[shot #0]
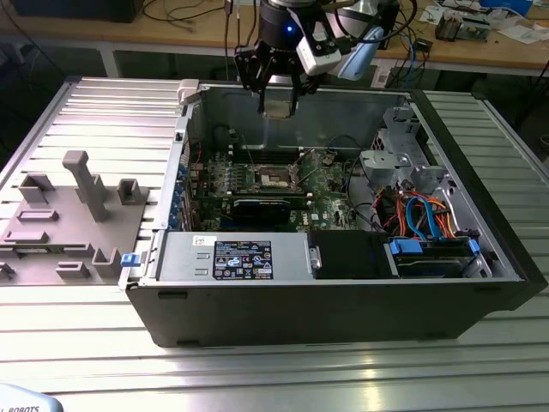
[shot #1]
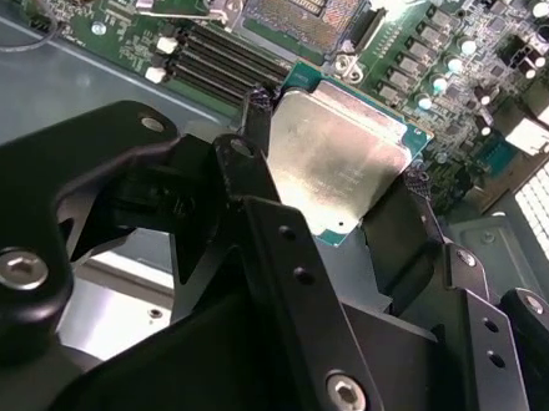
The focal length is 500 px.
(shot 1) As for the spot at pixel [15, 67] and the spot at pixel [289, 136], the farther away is the spot at pixel [15, 67].
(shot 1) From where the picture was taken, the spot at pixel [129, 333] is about 413 mm away.
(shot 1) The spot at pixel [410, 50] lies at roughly 275 mm from the camera.
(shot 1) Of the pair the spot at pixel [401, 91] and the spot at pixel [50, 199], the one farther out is the spot at pixel [401, 91].
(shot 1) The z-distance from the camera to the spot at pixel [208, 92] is 304 mm.
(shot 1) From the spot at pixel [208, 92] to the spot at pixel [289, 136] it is 172 mm.
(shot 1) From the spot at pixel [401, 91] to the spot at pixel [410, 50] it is 29 mm.
